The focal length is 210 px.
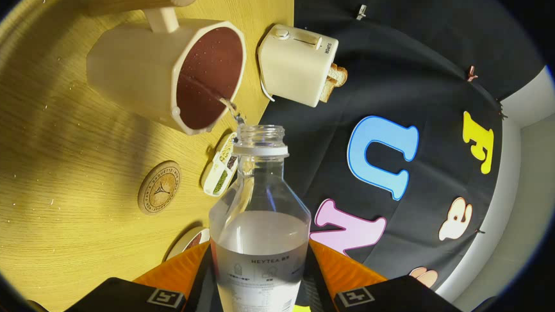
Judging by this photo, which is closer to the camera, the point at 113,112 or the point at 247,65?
the point at 113,112

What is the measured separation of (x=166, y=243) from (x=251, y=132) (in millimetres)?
326

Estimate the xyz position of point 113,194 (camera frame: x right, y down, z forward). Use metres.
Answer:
(-0.162, 0.045, 0.159)

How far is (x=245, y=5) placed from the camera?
0.27 meters

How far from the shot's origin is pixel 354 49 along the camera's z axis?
825mm

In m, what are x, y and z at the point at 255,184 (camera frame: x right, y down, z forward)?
(-0.012, 0.017, 0.110)

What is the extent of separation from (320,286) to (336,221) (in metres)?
0.67

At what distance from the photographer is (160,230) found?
27.1cm

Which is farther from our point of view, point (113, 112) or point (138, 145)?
point (138, 145)

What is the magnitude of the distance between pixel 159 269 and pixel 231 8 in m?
0.36

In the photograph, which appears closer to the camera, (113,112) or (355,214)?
(113,112)

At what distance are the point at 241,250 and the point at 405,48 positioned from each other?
122.6cm

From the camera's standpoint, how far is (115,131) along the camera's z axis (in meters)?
0.14

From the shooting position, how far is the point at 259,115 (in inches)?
25.56

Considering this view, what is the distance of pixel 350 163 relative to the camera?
0.73 metres

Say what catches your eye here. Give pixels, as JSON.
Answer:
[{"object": "light wood-grain tabletop", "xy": [59, 224]}, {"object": "booth wall", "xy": [424, 44]}]

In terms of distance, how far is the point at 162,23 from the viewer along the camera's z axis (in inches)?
2.66

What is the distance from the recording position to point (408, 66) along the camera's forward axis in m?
0.80
